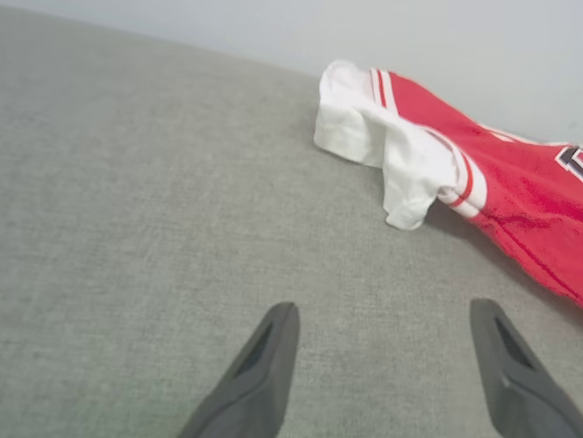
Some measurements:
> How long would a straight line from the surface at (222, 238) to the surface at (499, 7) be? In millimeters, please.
482 mm
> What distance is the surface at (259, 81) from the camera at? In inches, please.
13.5 in
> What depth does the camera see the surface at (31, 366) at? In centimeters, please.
16.4 cm
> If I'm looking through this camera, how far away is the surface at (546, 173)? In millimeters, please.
225 mm
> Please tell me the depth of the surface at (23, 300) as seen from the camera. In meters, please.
0.182 m
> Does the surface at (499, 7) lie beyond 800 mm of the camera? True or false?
False
